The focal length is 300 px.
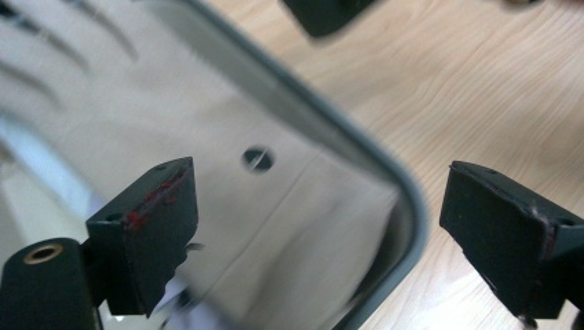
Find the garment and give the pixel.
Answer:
[227, 227]

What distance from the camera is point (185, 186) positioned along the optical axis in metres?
0.08

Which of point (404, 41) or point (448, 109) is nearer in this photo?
point (448, 109)

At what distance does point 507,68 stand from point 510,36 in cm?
6.8

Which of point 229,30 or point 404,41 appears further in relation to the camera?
point 404,41

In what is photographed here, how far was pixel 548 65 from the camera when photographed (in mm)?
343

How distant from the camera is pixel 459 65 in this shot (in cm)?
33.3

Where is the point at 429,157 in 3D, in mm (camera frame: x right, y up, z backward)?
(120, 7, -261)

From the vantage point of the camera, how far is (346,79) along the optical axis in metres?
0.31

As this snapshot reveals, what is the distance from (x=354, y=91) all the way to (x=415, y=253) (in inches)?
8.20

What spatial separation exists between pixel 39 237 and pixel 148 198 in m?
0.20

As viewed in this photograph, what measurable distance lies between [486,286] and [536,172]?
124mm

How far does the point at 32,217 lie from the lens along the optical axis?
8.24 inches

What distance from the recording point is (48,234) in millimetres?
204

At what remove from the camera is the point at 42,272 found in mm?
49

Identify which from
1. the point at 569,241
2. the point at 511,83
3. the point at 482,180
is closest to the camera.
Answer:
the point at 569,241

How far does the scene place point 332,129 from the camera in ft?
0.54

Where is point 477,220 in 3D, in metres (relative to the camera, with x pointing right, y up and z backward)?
(0.052, -0.016, -0.084)
